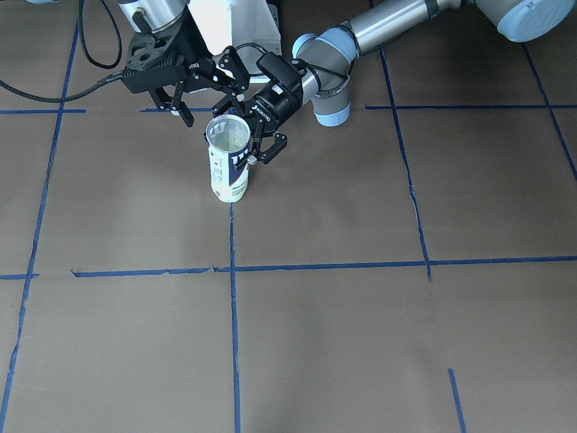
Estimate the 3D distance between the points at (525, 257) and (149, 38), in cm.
84.2
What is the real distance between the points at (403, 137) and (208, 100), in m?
0.475
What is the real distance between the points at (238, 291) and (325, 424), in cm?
28.2
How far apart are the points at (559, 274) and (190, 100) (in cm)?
89.7
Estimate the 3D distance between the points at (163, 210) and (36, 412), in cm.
42.8
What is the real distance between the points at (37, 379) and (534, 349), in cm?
92.2
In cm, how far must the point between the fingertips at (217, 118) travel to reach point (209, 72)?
9.2
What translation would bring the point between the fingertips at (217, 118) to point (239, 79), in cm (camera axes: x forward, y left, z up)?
-7.7, -4.0, 3.6
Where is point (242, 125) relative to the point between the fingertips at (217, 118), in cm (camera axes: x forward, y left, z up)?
9.1, -3.6, 0.9
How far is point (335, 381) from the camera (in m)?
0.755
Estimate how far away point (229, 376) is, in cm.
75.1
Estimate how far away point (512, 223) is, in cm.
90.3
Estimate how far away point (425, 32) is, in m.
1.129
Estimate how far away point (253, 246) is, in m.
0.853
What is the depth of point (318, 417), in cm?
72.9
